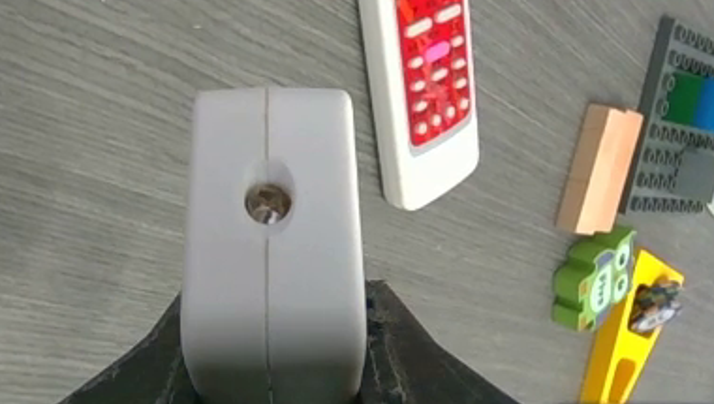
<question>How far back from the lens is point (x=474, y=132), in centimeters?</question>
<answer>37.4 centimeters</answer>
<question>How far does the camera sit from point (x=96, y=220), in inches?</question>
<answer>10.2 inches</answer>
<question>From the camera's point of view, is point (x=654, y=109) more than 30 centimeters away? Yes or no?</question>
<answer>Yes</answer>
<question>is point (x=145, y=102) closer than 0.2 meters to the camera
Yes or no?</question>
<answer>No</answer>
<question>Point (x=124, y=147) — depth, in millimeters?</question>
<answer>261 millimeters</answer>
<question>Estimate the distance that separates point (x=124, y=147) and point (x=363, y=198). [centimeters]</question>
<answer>12.3 centimeters</answer>
